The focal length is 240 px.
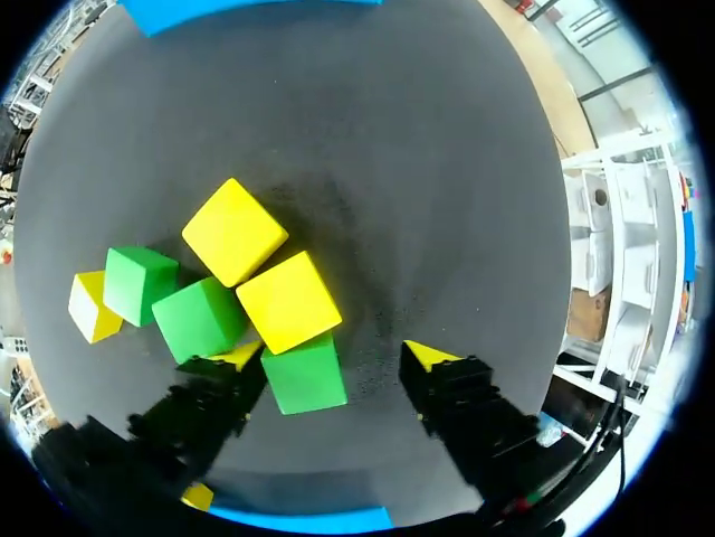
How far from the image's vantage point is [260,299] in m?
0.076

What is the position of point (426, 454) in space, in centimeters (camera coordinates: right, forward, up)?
(5.9, 11.9, -13.8)

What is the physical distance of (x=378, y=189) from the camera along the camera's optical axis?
0.107 metres

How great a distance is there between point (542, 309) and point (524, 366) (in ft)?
0.144

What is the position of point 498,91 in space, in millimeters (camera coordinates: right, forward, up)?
(114, 111, 126)

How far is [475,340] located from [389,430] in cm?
7.4

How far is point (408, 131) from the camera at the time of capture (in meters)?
0.106

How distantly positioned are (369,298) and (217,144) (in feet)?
0.356

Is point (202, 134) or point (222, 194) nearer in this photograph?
point (222, 194)

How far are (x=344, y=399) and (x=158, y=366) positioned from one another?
0.114 m

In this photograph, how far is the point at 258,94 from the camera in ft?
0.320

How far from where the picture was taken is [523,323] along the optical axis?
0.120m

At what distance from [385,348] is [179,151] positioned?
0.151 metres

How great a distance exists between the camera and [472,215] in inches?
4.41

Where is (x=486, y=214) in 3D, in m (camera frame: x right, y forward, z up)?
(0.079, 0.113, 0.027)

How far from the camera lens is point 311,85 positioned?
0.328ft

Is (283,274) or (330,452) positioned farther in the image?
(330,452)

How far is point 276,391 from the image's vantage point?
7.8 cm

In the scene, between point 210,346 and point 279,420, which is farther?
point 279,420

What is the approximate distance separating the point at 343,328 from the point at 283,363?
3.8cm

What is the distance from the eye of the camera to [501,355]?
0.120 metres
